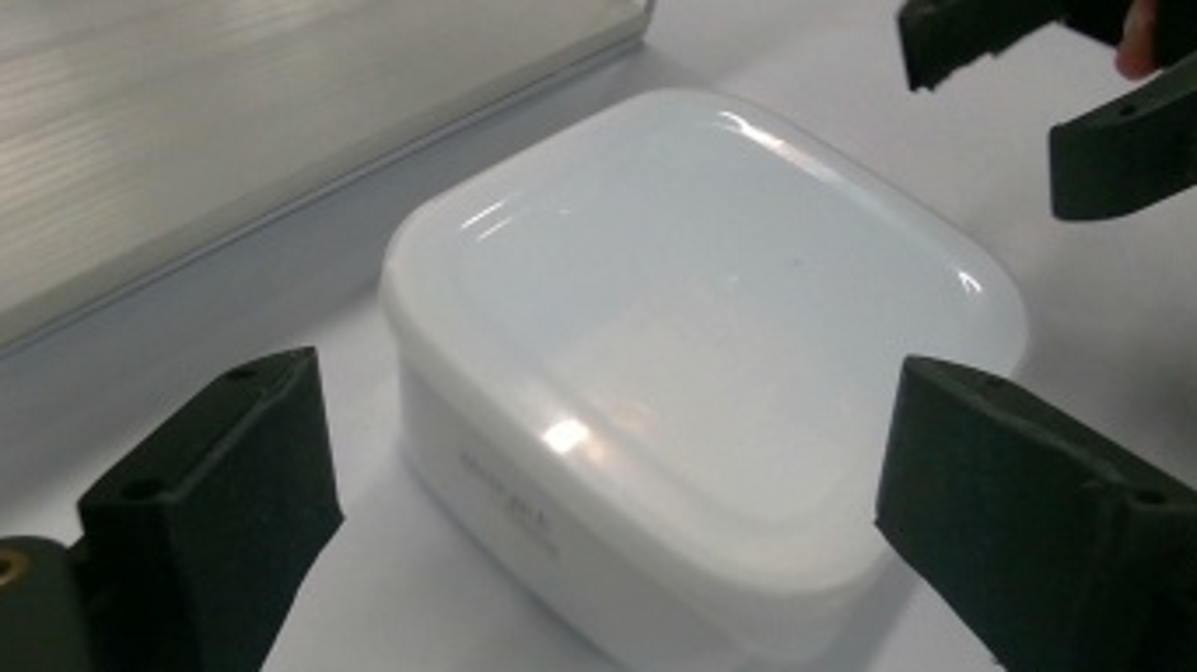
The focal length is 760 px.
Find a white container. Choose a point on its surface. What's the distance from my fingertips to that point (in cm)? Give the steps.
Where the fingertips would meet: pixel (624, 430), depth ≈ 11.2 cm
White container: pixel (666, 292), depth ≈ 15.9 cm
Forward = object depth − fingertip depth = 15.9 − 11.2 = 4.7 cm
Right of the fingertips ≈ 1.3 cm
Down from the fingertips ≈ -2.8 cm
Distance = √(forward² + right² + down²) = √(4.7² + 1.3² + (-2.8)²) = 5.6 cm
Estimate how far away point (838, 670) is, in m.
0.18
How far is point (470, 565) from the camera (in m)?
0.18
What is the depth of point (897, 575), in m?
0.20
